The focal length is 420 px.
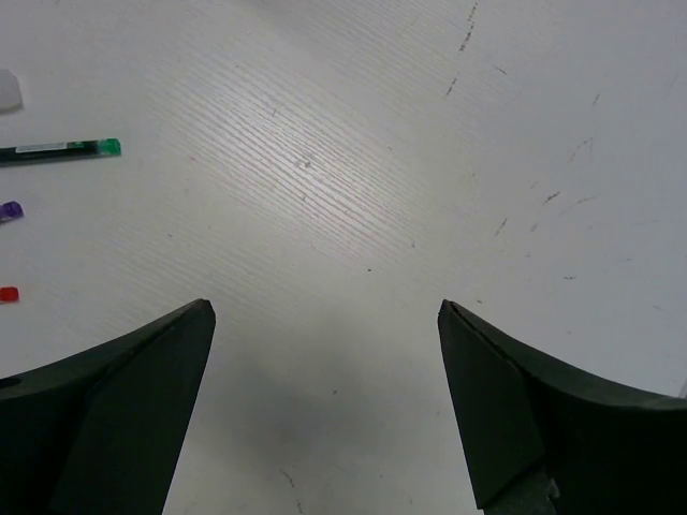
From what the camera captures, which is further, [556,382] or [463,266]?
[463,266]

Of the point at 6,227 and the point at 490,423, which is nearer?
the point at 490,423

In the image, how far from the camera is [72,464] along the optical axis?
2.88 inches

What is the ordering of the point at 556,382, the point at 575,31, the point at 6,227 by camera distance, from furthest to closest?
the point at 575,31 → the point at 6,227 → the point at 556,382

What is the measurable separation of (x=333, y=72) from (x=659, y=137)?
0.25 metres

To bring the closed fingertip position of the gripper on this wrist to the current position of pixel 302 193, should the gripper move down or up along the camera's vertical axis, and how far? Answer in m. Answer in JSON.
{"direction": "up", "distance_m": 0.064}

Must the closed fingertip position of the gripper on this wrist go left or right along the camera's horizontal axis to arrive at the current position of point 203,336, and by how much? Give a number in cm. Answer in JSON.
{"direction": "left", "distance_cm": 4.1}

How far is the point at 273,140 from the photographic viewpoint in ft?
0.92

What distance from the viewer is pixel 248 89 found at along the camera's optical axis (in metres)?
0.28

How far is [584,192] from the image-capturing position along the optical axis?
1.001 ft

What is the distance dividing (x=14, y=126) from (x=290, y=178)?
17.7 cm

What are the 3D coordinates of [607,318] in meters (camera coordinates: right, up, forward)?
(0.196, -0.040, 0.310)

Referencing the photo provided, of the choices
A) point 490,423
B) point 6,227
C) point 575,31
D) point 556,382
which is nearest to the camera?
point 556,382

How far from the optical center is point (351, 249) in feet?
0.94

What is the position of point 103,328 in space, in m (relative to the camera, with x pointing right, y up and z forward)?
(-0.157, -0.042, 0.272)

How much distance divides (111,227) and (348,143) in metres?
0.17

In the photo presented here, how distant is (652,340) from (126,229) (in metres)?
0.39

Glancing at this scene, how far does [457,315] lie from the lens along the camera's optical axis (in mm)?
132

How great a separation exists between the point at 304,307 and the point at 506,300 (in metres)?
0.14

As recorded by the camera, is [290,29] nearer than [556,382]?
No

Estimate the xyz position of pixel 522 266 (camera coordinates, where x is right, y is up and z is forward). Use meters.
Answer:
(0.128, -0.002, 0.301)

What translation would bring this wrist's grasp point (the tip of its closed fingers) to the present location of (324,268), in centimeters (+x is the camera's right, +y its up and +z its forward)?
(-0.7, 1.3, 13.7)

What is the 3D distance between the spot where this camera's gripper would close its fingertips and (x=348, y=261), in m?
0.14

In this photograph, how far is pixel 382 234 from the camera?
0.29 meters

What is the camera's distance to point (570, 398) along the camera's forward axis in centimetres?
6.7

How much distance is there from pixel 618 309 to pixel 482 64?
0.674 feet

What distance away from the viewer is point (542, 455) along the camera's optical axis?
2.96 inches
